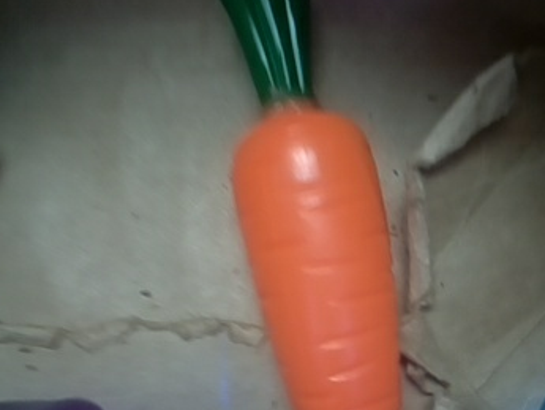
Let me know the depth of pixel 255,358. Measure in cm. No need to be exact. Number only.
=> 11
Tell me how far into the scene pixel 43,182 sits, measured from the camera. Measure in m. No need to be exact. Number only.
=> 0.12
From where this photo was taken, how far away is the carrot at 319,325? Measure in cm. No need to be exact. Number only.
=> 9
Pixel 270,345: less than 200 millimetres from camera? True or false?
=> true
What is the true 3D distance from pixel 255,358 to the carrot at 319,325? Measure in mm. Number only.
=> 24
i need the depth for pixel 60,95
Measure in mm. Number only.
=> 124
